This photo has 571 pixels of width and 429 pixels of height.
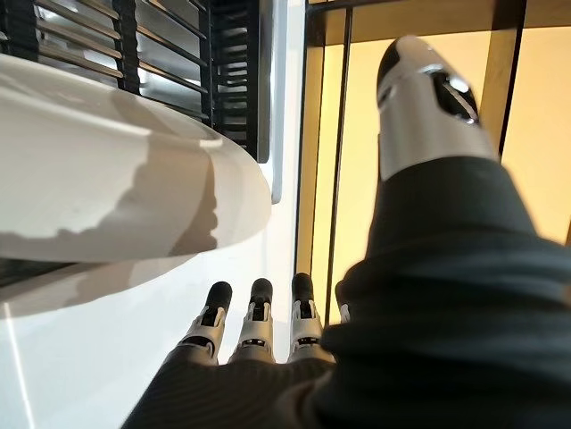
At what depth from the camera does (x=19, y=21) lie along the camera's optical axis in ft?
0.541

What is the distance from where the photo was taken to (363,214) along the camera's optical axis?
0.468m

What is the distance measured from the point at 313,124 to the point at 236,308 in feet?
1.014

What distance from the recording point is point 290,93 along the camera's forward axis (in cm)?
38.4

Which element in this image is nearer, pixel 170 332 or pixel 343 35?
pixel 170 332

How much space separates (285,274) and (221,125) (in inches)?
9.80

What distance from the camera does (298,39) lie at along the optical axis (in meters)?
0.379

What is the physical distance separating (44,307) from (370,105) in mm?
455

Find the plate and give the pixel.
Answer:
(106, 179)

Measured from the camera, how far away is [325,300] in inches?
20.68

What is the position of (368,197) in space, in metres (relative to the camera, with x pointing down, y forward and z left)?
(-0.033, 0.460, -0.150)

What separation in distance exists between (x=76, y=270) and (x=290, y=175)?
31.2cm

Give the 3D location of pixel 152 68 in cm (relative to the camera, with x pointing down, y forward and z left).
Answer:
(-14.5, 26.6, 12.3)

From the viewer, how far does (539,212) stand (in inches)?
15.30

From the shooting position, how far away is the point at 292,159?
41.2 cm

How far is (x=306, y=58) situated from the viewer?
1.322ft

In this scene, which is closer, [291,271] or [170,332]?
[170,332]
